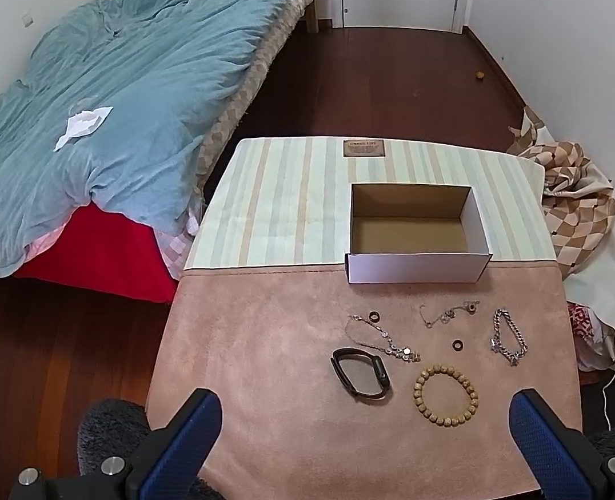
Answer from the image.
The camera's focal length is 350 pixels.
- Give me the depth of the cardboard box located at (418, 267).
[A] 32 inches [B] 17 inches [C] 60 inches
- B
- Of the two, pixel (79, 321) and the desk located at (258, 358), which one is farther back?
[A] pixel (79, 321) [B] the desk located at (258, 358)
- A
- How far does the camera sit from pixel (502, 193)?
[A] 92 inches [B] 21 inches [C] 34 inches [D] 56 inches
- B
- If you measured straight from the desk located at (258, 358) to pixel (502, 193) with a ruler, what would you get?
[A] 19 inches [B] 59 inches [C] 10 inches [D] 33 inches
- A
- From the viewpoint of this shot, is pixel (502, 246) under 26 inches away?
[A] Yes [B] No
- A
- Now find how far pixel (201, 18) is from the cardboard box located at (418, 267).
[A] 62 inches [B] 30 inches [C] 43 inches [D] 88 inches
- C
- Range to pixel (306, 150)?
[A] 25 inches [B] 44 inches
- A
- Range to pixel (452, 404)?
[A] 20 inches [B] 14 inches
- B
